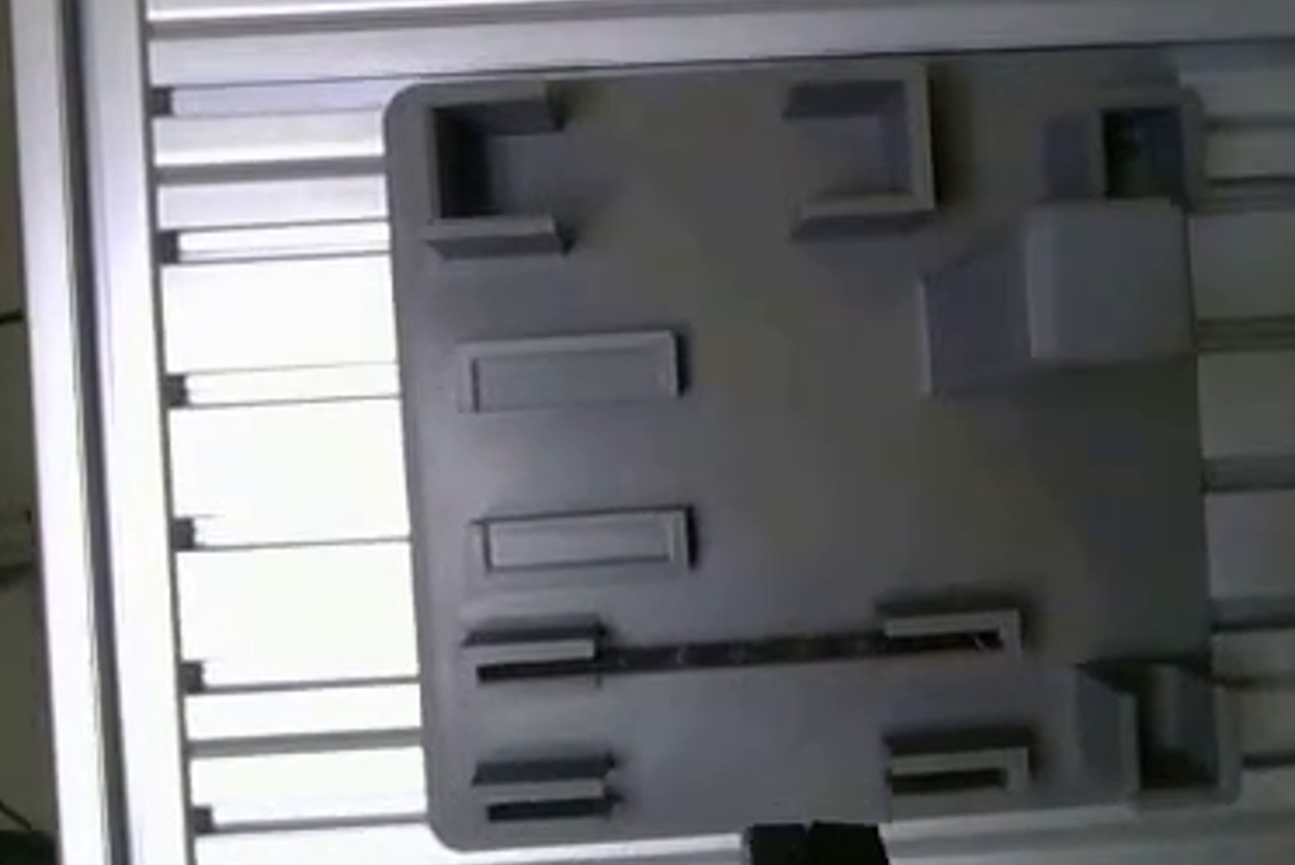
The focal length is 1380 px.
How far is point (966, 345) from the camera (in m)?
0.32
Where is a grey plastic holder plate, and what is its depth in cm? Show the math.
Location: (803, 387)
Edges: (412, 469), (1196, 423)
Size in pixels = √((1196 - 412)² + (469 - 423)²) = 785 px
Real size ≈ 21.4 cm
Depth = focal length · real size / size in pixels = 1380 · 21.4 / 785 = 37.6 cm
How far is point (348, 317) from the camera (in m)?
0.38
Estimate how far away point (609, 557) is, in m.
0.36
